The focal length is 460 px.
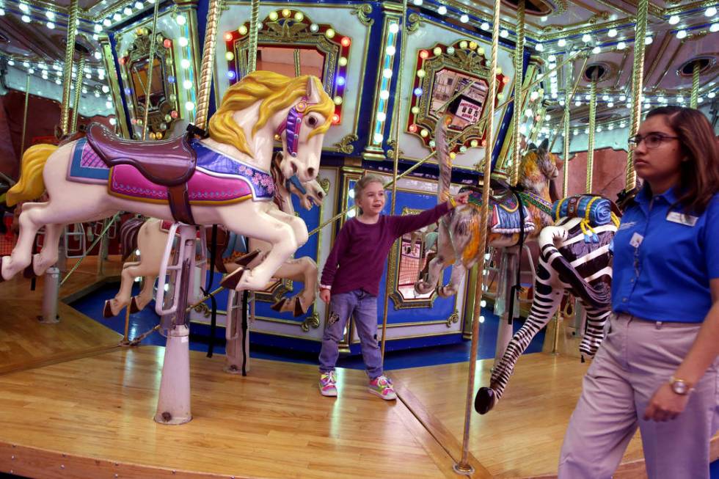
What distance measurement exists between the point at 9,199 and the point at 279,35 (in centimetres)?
226

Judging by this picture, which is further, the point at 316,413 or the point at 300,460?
the point at 316,413

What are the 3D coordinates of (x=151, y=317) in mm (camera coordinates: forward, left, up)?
(5078, 2292, -857)

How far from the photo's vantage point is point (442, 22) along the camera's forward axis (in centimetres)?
377

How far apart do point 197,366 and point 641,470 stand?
2557mm

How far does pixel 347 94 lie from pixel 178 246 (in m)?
2.11

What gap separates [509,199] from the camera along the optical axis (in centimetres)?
276

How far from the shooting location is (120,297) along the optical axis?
277 cm

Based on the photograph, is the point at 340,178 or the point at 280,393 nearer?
the point at 280,393

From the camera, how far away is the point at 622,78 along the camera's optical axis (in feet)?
16.6

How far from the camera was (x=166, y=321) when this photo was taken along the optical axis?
2.19m

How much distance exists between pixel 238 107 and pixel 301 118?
31 centimetres

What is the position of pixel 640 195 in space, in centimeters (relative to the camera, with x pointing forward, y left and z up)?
(136, -83, 13)

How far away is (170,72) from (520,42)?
2873mm

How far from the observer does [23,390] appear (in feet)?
7.86

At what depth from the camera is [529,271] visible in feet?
20.5

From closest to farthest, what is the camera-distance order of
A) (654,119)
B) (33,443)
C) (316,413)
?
(654,119) < (33,443) < (316,413)

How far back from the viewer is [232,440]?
2.01 m

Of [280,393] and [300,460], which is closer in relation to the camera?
[300,460]

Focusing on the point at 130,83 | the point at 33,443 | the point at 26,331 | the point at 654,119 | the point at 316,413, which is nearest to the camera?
the point at 654,119

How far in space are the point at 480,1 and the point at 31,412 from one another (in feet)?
13.1

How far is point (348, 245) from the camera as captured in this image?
2.70 m

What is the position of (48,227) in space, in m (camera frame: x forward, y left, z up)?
(2.20, 1.49, 0.06)
